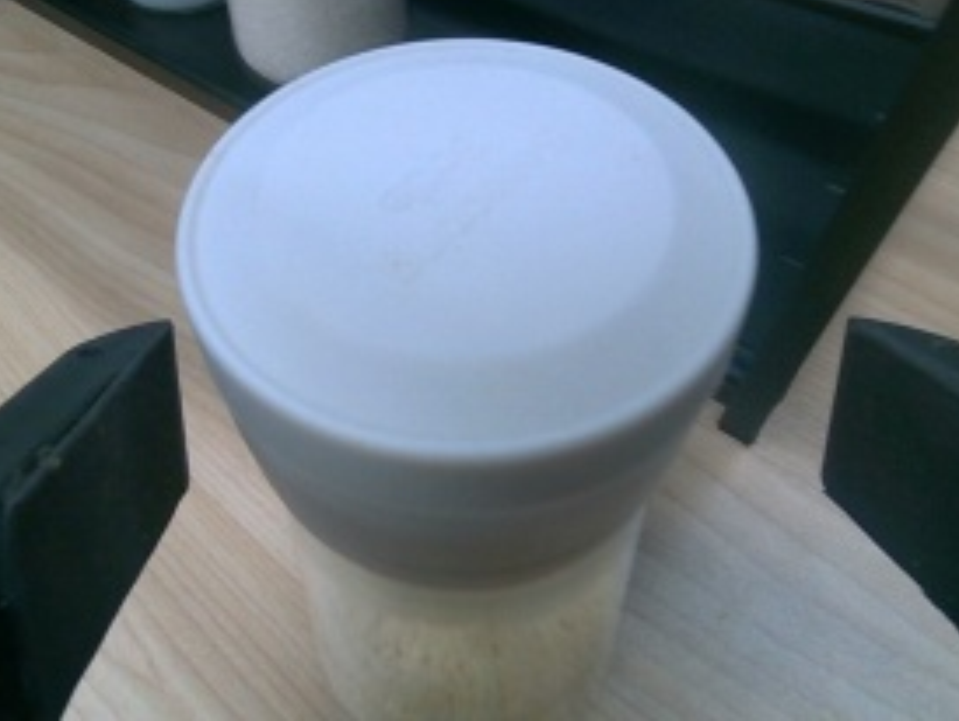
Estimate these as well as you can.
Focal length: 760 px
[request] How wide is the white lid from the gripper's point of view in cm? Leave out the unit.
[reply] 5.0
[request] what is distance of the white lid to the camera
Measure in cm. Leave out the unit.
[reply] 6.8
